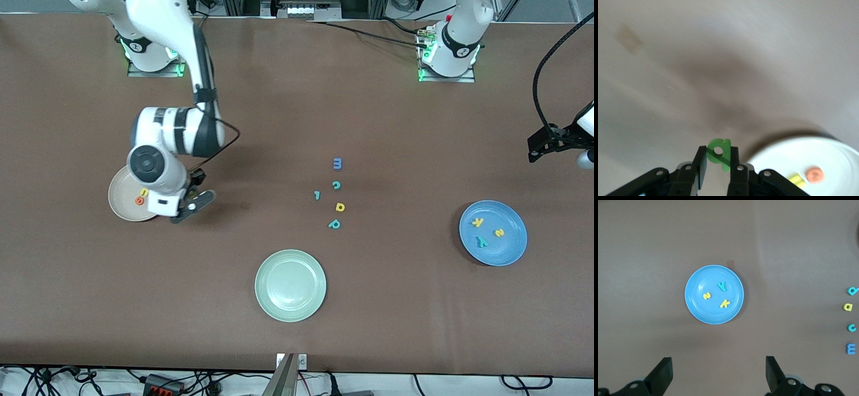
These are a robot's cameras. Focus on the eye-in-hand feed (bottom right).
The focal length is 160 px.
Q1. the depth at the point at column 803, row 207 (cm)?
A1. 51.4 centimetres

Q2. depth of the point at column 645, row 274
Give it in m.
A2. 0.560 metres

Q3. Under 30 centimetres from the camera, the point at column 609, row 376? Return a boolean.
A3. false

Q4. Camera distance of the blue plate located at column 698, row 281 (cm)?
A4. 53.9 centimetres

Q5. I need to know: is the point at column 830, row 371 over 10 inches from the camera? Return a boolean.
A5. true

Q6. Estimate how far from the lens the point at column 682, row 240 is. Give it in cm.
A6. 54.4 centimetres

